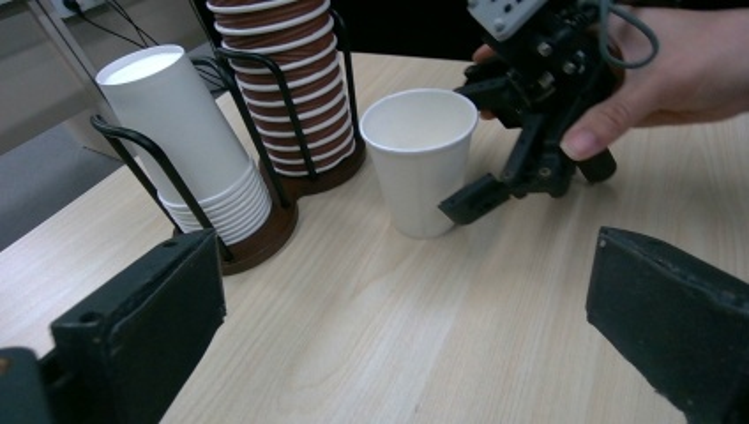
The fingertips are 5.5 inches off the table.
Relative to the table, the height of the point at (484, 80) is 3.5 inches.
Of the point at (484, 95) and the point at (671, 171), the point at (671, 171) is lower.
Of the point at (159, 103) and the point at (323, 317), the point at (159, 103) is higher.
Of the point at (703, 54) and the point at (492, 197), the point at (703, 54) is higher.
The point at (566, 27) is 5.4 inches above the table.
